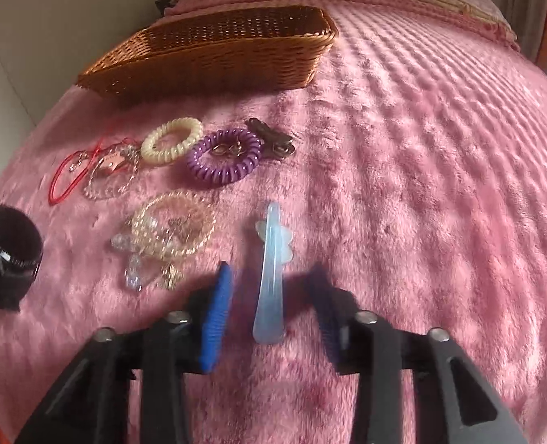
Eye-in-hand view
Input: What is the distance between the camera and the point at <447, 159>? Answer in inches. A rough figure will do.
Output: 6 in
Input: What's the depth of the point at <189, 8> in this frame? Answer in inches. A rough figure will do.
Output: 25 in
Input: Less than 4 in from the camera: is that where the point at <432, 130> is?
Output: No
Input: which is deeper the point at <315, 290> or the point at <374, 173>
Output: The point at <374, 173>
